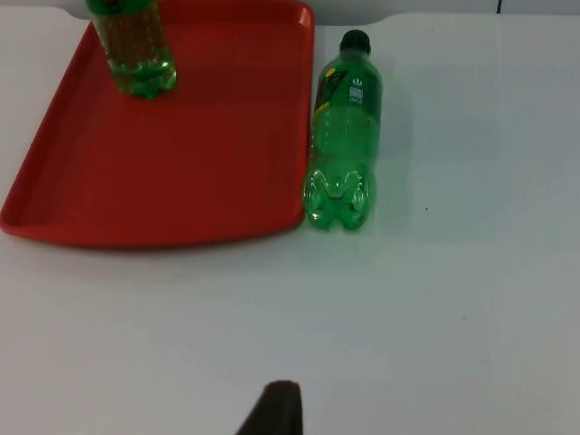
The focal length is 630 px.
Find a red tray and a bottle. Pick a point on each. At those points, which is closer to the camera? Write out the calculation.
Red tray: pixel (201, 164), depth ~ 57.6 cm
Bottle: pixel (338, 188), depth ~ 48.2 cm
Compare the depths: 48.2 < 57.6
Closer to the camera: bottle
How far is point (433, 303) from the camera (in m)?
0.47
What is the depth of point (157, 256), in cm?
50.9
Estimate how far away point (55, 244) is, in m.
0.52
